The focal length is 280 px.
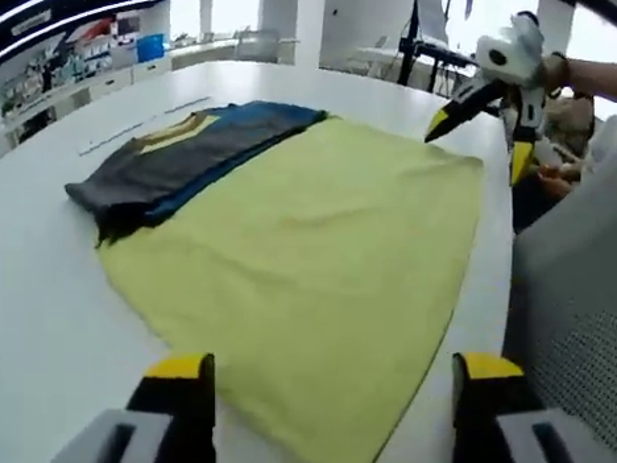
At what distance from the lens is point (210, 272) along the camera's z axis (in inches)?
6.98

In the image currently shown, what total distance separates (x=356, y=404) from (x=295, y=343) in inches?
1.81

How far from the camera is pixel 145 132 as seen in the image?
38.4cm

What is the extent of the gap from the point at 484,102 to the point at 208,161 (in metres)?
0.336

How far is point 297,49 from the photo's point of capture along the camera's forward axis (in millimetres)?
3450

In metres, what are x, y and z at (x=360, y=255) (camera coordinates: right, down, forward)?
(0.036, 0.016, 0.192)

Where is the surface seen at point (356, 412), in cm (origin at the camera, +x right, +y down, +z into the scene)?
(2.2, 8.7, 11.3)

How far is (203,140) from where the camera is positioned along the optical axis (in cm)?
32.6

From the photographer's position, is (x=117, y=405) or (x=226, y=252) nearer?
(x=117, y=405)

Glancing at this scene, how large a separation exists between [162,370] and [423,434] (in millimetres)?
123

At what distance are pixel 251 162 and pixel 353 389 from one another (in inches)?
9.53

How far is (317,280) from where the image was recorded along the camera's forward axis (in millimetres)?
175

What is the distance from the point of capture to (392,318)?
154mm

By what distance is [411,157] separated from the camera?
31.5 cm

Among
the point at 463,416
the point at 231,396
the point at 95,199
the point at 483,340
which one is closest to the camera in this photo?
the point at 463,416

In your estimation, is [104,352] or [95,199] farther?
[95,199]

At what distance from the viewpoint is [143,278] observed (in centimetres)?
17.0

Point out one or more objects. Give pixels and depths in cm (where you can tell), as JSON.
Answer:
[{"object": "yellow template cloth", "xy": [293, 234], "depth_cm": 20.7}, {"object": "thin white strip", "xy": [141, 125], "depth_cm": 41.3}, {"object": "folded garment", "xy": [181, 154], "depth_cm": 29.6}, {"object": "white table", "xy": [3, 313]}]
